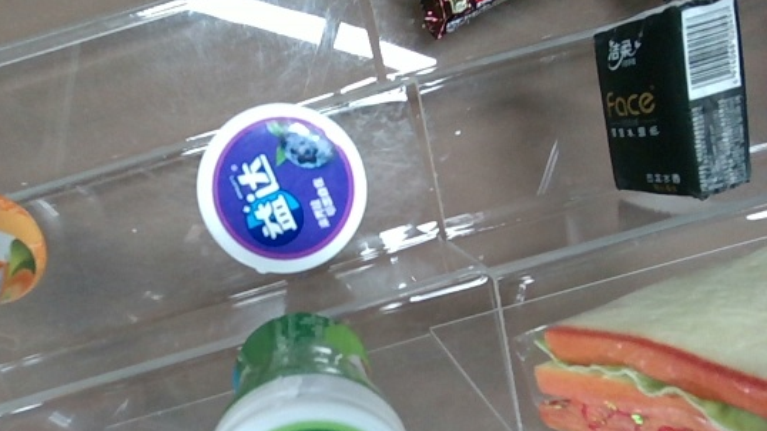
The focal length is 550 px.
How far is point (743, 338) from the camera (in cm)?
15.7
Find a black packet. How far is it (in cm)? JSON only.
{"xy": [670, 69], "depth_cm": 20.6}
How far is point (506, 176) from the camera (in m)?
0.349
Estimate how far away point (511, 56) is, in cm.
33.3
